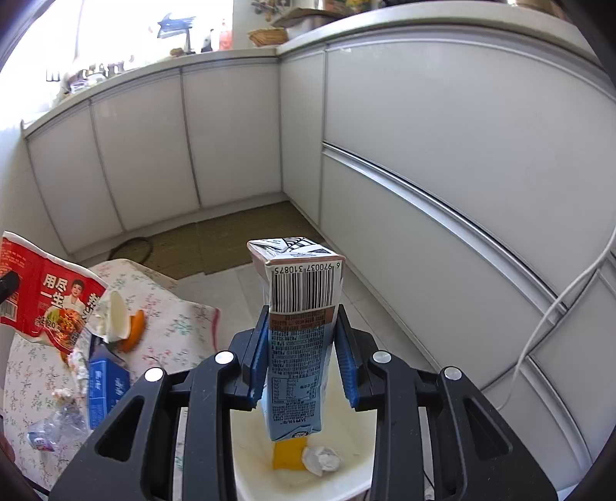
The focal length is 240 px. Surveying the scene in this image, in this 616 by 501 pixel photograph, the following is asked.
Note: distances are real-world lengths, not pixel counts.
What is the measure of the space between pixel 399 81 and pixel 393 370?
1.589ft

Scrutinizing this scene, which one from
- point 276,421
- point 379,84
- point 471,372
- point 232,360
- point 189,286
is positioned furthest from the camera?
point 189,286

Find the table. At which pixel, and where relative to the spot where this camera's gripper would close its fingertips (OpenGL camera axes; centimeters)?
[173,323], offset (-22.1, -8.0, -21.8)

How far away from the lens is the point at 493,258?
28.4cm

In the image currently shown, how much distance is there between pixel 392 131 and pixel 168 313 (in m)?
0.553

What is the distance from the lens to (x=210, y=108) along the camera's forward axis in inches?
30.10

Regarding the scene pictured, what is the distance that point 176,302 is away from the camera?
387mm

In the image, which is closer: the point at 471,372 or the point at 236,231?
the point at 471,372

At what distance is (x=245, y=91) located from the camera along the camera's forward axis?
2.560ft

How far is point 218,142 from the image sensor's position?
869 mm

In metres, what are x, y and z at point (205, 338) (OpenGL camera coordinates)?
(-0.180, -0.154, -0.392)

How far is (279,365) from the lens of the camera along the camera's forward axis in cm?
9.6

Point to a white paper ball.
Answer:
(321, 458)

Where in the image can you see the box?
(105, 385)

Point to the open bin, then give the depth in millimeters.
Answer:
[246,435], 334 millimeters

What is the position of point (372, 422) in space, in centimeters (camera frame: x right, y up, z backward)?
(11.6, -27.8, -31.2)

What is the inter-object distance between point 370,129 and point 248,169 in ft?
2.210

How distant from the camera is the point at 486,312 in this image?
0.312m

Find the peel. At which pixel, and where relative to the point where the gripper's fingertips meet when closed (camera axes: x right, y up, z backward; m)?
(133, 331), offset (-0.286, -0.091, -0.178)

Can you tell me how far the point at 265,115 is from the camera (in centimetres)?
88.2

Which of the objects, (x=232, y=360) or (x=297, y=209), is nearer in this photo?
(x=232, y=360)

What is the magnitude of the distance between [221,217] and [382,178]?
84.5 centimetres

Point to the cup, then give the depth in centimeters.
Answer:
(117,317), 29.0 centimeters
